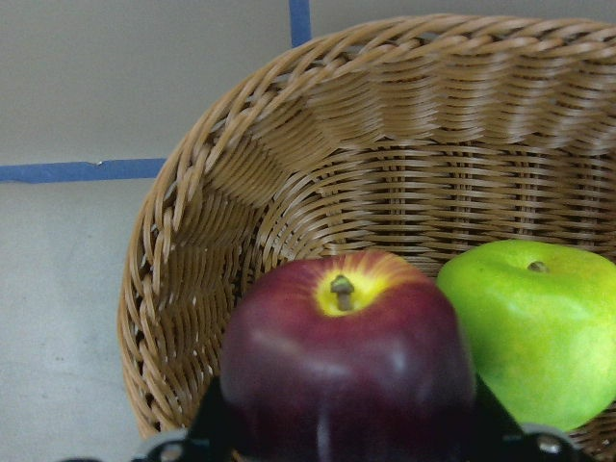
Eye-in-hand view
| fingertip distance (the red apple at pixel <345, 363>) | 0.048m |
